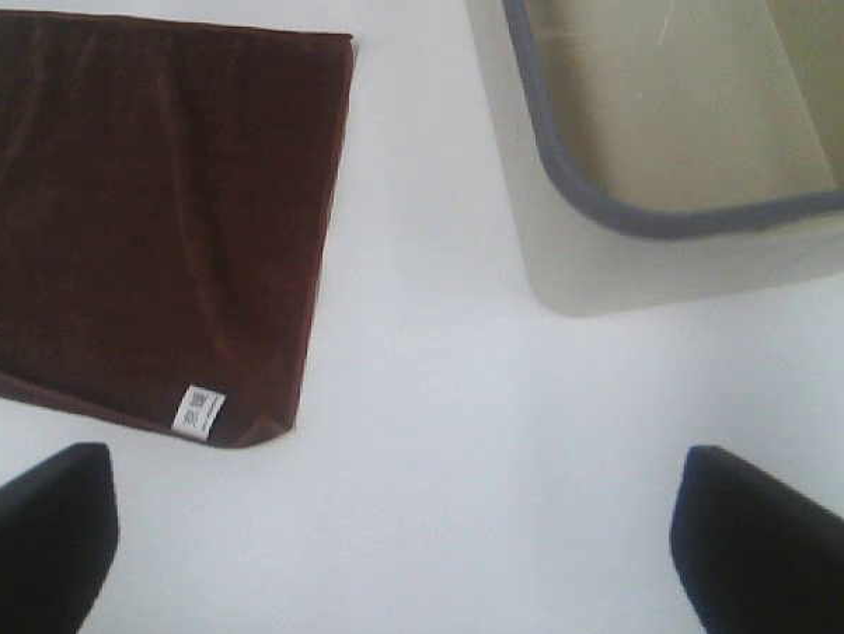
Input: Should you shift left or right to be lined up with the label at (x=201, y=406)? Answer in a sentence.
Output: To reach the label at (x=201, y=406), the hand has to go left.
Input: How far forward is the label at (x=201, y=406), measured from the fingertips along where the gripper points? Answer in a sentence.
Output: Depth-wise, along the approach, the label at (x=201, y=406) lies in front of the fingers by 313 mm.
